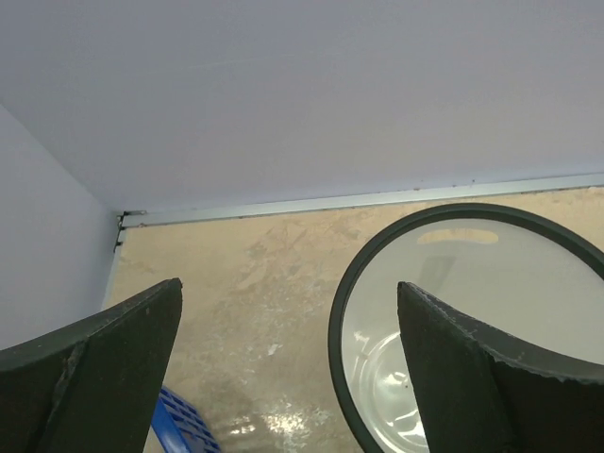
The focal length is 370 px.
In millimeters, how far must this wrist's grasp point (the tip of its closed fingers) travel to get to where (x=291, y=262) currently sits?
392

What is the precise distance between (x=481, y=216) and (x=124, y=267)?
52.4 centimetres

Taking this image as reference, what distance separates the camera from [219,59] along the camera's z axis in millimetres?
390

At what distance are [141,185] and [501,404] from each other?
590 mm

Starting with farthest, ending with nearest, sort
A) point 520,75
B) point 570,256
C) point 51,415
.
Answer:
1. point 520,75
2. point 570,256
3. point 51,415

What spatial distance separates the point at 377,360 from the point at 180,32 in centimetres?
39.6

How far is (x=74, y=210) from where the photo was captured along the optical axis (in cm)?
54.3

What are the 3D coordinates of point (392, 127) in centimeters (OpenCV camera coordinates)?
(11.0, -13.3, 48.0)

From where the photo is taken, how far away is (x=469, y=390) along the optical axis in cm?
8.3

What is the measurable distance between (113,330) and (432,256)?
0.816ft

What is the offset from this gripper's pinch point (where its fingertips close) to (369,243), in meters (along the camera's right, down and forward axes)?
(0.051, -0.014, 0.110)

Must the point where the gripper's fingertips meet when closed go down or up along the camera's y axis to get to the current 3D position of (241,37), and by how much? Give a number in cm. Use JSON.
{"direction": "up", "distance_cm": 21.8}

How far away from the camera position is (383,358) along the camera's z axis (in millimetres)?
400

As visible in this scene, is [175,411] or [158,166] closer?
[175,411]

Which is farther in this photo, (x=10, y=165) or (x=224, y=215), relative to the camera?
(x=224, y=215)

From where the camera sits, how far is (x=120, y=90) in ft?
1.37

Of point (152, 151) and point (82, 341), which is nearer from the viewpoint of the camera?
point (82, 341)

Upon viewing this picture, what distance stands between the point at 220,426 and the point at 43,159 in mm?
420

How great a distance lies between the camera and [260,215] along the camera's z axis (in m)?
0.59

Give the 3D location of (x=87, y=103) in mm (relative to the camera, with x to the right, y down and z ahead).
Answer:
(-263, -150, 433)

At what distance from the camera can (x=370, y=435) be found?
0.665 feet

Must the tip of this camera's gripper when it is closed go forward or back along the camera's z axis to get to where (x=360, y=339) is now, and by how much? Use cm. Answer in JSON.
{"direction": "forward", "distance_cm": 9.7}

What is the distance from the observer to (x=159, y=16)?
1.144ft

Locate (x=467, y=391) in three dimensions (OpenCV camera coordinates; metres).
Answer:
(0.037, 0.037, 0.084)

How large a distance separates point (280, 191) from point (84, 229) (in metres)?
0.31

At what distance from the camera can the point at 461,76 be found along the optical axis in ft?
1.37

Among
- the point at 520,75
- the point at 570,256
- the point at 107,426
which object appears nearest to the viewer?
the point at 107,426
